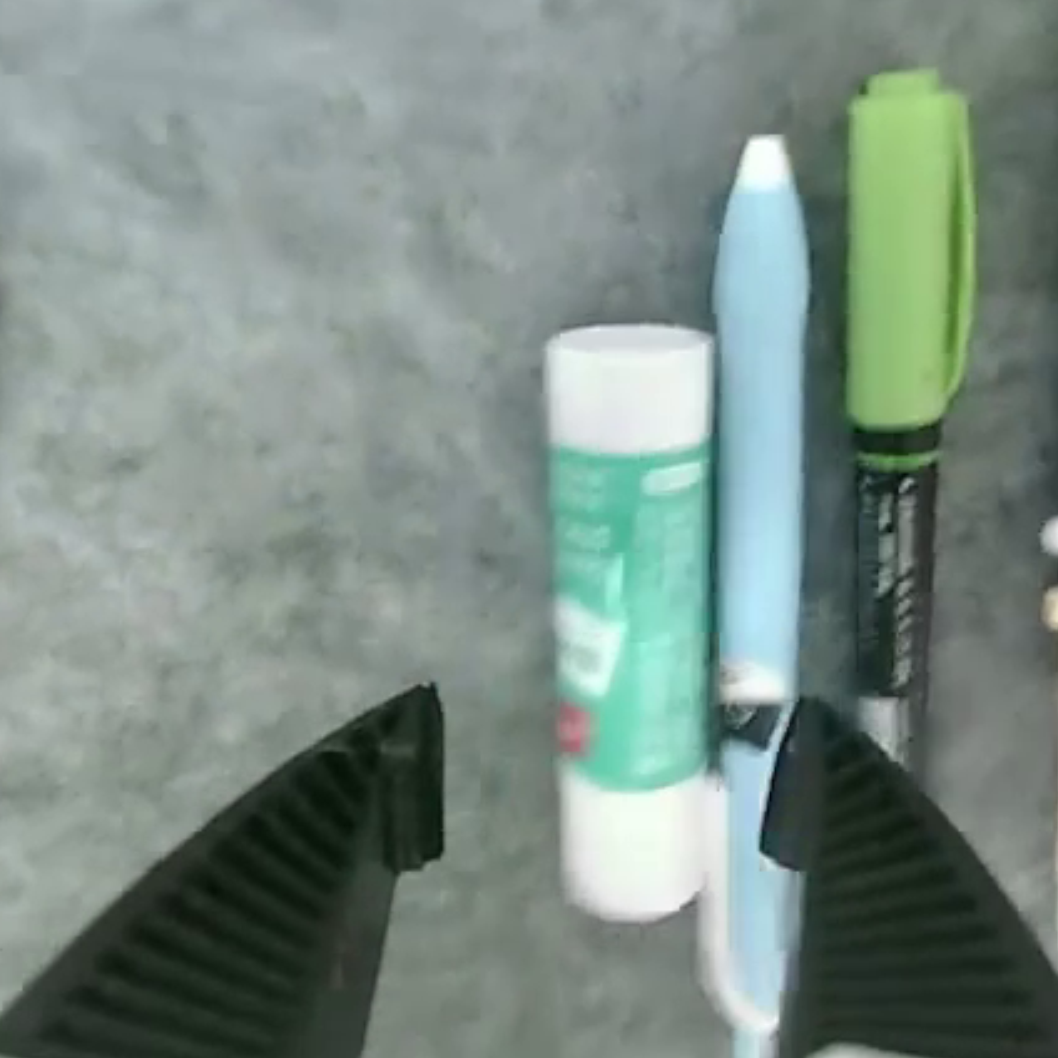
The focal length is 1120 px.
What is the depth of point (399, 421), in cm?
15.3
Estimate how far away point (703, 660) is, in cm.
15.4
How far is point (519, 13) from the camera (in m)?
0.135
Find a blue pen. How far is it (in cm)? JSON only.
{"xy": [760, 272], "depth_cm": 13.8}
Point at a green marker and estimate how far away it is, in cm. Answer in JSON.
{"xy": [909, 185], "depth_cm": 13.1}
